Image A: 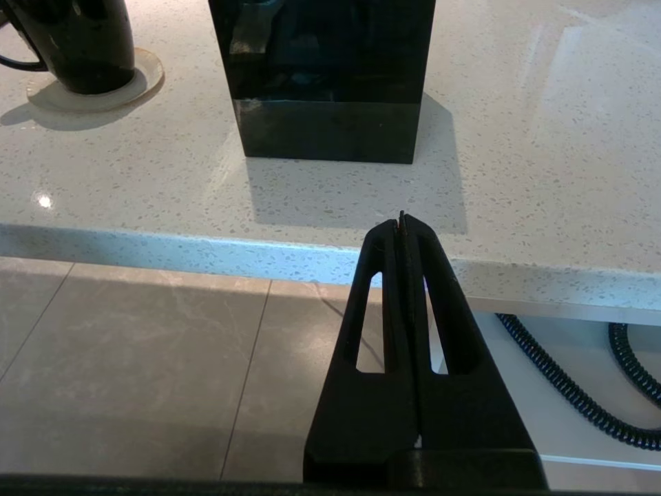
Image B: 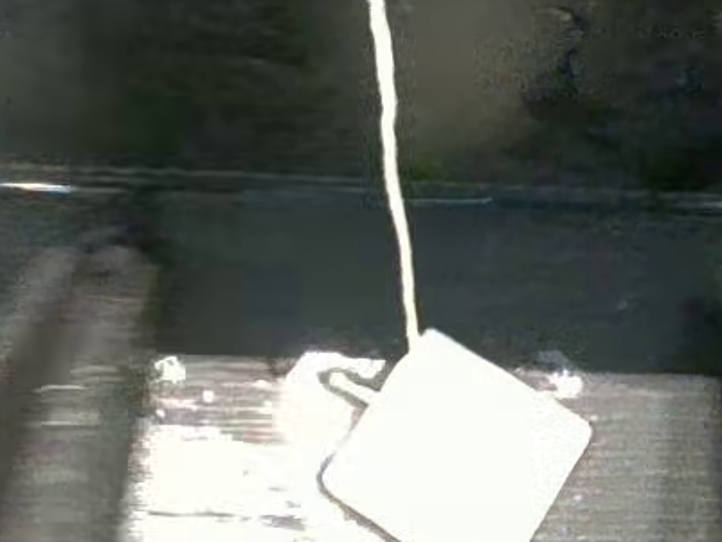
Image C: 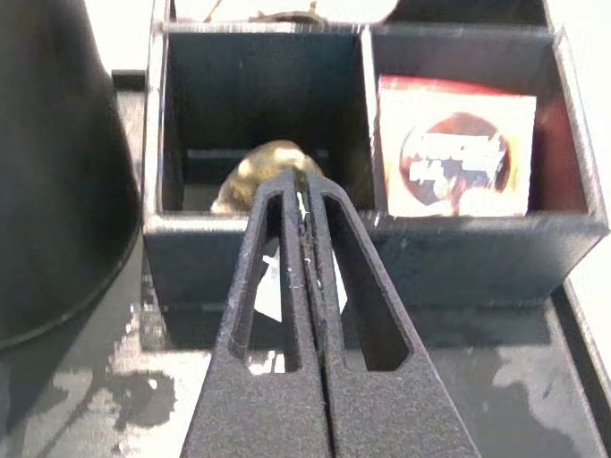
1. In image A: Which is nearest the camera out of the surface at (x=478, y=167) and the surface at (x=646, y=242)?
The surface at (x=646, y=242)
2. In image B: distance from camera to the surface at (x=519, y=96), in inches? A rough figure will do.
Approximately 4 inches
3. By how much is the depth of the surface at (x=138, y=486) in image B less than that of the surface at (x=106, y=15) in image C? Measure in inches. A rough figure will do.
9 inches
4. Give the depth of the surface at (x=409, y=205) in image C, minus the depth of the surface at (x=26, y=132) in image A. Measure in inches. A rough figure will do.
-5 inches
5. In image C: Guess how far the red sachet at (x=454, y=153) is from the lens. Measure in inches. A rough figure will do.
Approximately 10 inches
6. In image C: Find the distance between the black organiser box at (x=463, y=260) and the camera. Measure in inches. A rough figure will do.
Approximately 9 inches
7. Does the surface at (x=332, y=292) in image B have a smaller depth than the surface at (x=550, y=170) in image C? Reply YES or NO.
YES
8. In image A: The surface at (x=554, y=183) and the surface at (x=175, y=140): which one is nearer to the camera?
The surface at (x=554, y=183)
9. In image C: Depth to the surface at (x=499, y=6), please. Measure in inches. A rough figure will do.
Approximately 10 inches
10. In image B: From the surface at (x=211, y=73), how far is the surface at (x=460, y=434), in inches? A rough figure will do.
Approximately 2 inches
